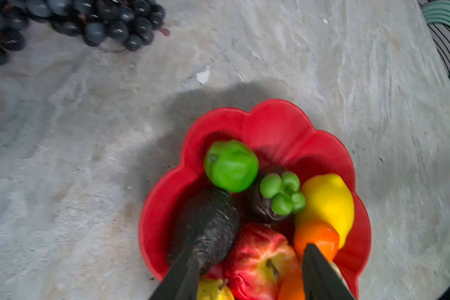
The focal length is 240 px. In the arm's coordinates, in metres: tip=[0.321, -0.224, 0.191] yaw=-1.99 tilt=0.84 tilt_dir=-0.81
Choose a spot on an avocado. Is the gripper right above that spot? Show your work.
Avocado: at (208, 226)
Going straight down, the gripper lands at: (187, 222)
Offset right in the picture ≈ 0.018 m
Offset up in the picture ≈ -0.003 m
Picture right, in the arm's axes = (cos(yaw), sin(yaw)) = (cos(-1.99), sin(-1.99)) = (-0.407, -0.913)
Picture up, in the arm's axes = (-sin(yaw), cos(yaw)) = (0.913, -0.407)
Move = offset right × picture right + offset up × picture up = 0.018 × (-0.407, -0.913) + (-0.003) × (0.913, -0.407) = (-0.010, -0.015) m
Target = tip + move = (0.321, -0.224) + (-0.010, -0.015) = (0.311, -0.239) m
Distance to move = √((-0.010)² + (-0.015)²) = 0.018 m
Lined up (within 0.02 m)? 0.018 < 0.02, so yes
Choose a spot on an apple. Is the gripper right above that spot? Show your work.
Apple: at (257, 263)
Going straight down, the gripper lands at: (187, 222)
Offset right in the picture ≈ 0.062 m
Offset up in the picture ≈ -0.033 m
Picture right, in the arm's axes = (cos(yaw), sin(yaw)) = (cos(-1.99), sin(-1.99)) = (-0.407, -0.913)
Picture up, in the arm's axes = (-sin(yaw), cos(yaw)) = (0.913, -0.407)
Move = offset right × picture right + offset up × picture up = 0.062 × (-0.407, -0.913) + (-0.033) × (0.913, -0.407) = (-0.055, -0.043) m
Target = tip + move = (0.321, -0.224) + (-0.055, -0.043) = (0.266, -0.267) m
Distance to move = √((-0.055)² + (-0.043)²) = 0.070 m
Lined up (within 0.02 m)? 0.070 ≥ 0.02, so no
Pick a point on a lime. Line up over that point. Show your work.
Lime: at (230, 165)
Going straight down, the gripper lands at: (187, 222)
Offset right in the picture ≈ 0.037 m
Offset up in the picture ≈ 0.046 m
Picture right, in the arm's axes = (cos(yaw), sin(yaw)) = (cos(-1.99), sin(-1.99)) = (-0.407, -0.913)
Picture up, in the arm's axes = (-sin(yaw), cos(yaw)) = (0.913, -0.407)
Move = offset right × picture right + offset up × picture up = 0.037 × (-0.407, -0.913) + 0.046 × (0.913, -0.407) = (0.027, -0.053) m
Target = tip + move = (0.321, -0.224) + (0.027, -0.053) = (0.348, -0.277) m
Distance to move = √(0.027² + (-0.053)²) = 0.059 m
Lined up already (within 0.02 m)? 0.059 ≥ 0.02, so no
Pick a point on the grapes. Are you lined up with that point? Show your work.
Grapes: at (65, 4)
Going straight down, the gripper lands at: (187, 222)
Offset right in the picture ≈ -0.116 m
Offset up in the picture ≈ 0.169 m
Picture right, in the arm's axes = (cos(yaw), sin(yaw)) = (cos(-1.99), sin(-1.99)) = (-0.407, -0.913)
Picture up, in the arm's axes = (-sin(yaw), cos(yaw)) = (0.913, -0.407)
Move = offset right × picture right + offset up × picture up = -0.116 × (-0.407, -0.913) + 0.169 × (0.913, -0.407) = (0.202, 0.037) m
Target = tip + move = (0.321, -0.224) + (0.202, 0.037) = (0.523, -0.187) m
Distance to move = √(0.202² + 0.037²) = 0.205 m
Lined up (within 0.02 m)? 0.205 ≥ 0.02, so no
